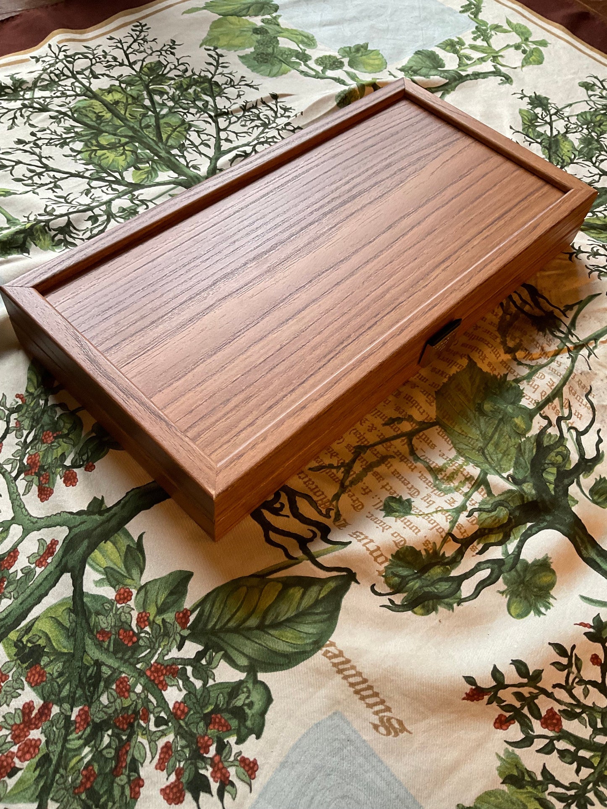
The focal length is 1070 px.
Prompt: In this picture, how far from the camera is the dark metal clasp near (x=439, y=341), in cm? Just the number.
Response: 65.6

